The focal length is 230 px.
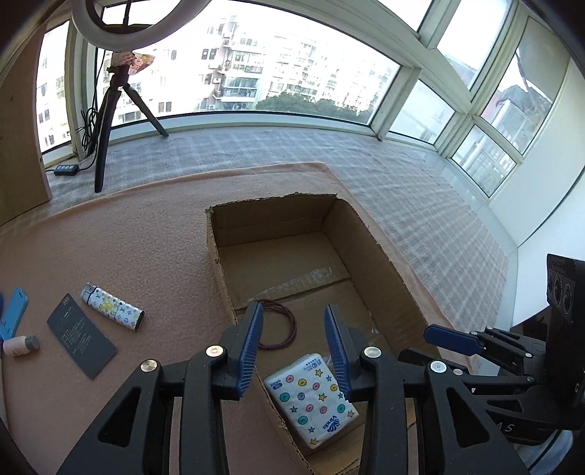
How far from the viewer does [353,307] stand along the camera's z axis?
0.256m

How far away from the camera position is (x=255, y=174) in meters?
0.360

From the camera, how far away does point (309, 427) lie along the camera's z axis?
0.137 m

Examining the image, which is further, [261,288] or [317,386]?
[261,288]

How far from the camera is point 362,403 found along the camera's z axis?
0.186 metres

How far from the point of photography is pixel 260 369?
186 millimetres

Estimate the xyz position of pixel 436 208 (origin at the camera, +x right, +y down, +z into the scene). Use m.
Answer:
(0.403, -0.114, 0.535)

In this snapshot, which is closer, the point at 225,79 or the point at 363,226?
the point at 363,226

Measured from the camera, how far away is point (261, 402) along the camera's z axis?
0.167 metres

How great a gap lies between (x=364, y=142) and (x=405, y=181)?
196mm

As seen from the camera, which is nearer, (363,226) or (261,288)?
(261,288)

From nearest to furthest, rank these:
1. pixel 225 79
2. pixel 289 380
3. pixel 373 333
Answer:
pixel 289 380
pixel 373 333
pixel 225 79

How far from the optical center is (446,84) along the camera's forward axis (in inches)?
22.67

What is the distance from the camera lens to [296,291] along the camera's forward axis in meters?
0.246

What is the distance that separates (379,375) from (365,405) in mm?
178

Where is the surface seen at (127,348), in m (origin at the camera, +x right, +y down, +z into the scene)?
(-0.159, 0.095, 0.155)

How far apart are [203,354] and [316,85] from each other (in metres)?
0.660

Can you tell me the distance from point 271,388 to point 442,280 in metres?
0.362

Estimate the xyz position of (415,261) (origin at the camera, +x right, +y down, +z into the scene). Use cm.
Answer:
(21.8, 2.1, 35.9)

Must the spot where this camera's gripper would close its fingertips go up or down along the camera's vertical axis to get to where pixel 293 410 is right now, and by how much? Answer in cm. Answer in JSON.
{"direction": "down", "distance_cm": 9.1}

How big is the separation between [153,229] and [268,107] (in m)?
0.444

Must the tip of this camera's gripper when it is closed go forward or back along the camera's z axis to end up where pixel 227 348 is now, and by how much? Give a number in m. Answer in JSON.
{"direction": "back", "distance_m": 0.054}

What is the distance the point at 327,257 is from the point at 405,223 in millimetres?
240

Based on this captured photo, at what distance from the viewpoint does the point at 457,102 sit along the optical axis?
0.708m

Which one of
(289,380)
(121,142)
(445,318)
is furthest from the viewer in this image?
(121,142)

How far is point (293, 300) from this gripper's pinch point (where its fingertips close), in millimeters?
111

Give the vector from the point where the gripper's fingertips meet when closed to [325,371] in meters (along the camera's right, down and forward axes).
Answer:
(0.027, 0.069, 0.040)
